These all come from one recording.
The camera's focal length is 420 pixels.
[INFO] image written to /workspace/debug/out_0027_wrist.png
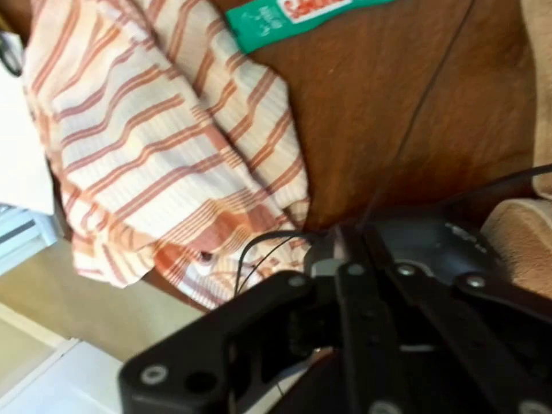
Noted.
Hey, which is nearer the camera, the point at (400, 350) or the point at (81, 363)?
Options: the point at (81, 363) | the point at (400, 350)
the point at (400, 350)

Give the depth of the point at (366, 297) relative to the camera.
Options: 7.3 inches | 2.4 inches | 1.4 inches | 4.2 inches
4.2 inches

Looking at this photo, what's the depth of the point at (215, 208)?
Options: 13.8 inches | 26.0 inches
13.8 inches

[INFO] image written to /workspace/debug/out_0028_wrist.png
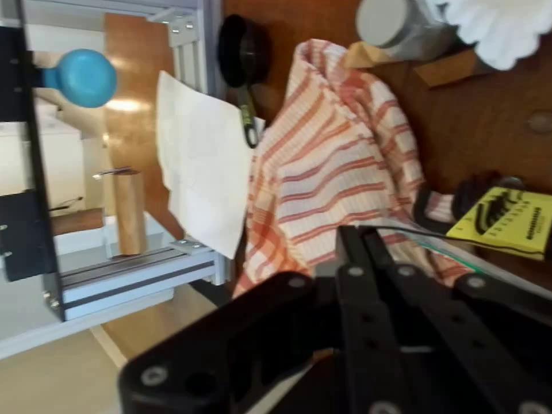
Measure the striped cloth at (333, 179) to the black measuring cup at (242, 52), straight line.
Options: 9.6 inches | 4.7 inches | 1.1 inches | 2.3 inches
9.6 inches

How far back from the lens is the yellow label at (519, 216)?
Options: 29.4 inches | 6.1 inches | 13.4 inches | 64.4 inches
13.4 inches

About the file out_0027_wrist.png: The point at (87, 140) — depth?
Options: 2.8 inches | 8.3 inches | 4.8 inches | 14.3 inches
14.3 inches

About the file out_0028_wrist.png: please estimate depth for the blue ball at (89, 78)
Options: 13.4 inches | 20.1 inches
20.1 inches

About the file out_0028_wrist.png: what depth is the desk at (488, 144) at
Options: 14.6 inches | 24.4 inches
14.6 inches

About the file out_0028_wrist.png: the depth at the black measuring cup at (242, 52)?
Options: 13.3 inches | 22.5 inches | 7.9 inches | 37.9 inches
22.5 inches

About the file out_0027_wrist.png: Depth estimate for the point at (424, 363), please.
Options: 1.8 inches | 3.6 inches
3.6 inches

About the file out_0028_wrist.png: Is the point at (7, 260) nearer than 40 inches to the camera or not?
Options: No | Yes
Yes

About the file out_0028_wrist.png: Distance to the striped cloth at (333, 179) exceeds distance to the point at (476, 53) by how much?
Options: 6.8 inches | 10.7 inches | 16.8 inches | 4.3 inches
4.3 inches

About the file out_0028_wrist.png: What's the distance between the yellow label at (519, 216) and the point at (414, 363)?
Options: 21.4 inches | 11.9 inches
11.9 inches

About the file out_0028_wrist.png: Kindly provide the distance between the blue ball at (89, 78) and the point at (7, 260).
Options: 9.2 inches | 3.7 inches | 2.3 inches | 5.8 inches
9.2 inches

